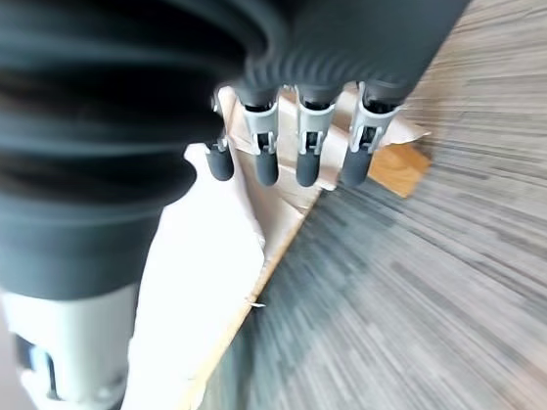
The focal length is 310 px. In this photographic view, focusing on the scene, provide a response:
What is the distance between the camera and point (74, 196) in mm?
62

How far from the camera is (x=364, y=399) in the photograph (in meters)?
0.63

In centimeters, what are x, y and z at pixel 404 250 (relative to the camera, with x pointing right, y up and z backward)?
(30.6, -10.8, -72.4)

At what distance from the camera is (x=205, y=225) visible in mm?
706

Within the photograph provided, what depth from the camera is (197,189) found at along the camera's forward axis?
0.69 meters

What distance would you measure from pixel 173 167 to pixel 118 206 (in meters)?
0.01

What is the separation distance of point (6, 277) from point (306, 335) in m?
0.90

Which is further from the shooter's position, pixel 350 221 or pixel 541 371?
pixel 350 221

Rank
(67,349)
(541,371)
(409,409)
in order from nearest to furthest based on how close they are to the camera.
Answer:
(67,349) → (541,371) → (409,409)

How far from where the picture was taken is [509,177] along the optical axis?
60.1 centimetres

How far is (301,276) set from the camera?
3.385ft

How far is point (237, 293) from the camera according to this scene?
0.73m

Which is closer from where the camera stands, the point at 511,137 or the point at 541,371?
the point at 541,371

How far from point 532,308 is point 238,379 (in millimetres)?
947

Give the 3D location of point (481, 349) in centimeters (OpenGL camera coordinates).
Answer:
(34.5, -24.0, -50.3)

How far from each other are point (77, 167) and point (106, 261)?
0.03 metres

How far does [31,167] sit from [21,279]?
3.4cm

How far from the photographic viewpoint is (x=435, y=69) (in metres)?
0.92

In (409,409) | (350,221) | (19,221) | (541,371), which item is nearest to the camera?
(19,221)

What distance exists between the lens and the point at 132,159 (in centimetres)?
6.7

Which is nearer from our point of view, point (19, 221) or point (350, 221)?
point (19, 221)

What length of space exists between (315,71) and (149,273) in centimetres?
78.1

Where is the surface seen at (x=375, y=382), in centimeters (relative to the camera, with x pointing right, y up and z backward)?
(21.5, -37.4, -63.2)
